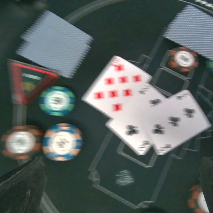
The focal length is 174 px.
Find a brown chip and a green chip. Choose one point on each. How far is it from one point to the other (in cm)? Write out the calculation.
Brown chip: at (21, 142), depth ≈ 20.8 cm
Green chip: at (57, 100), depth ≈ 23.0 cm
Offset in the image plane ≈ 6.2 cm
Depth offset = 23.0 - 20.8 = 2.2 cm
Total distance = √(offset in the image plane² + depth offset²) = √(6.2² + 2.2²) = 6.6 cm
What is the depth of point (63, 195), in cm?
21.2
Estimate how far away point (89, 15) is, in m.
0.28
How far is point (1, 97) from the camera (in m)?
0.24
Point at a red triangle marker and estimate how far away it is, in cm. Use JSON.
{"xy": [29, 80], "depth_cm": 24.1}
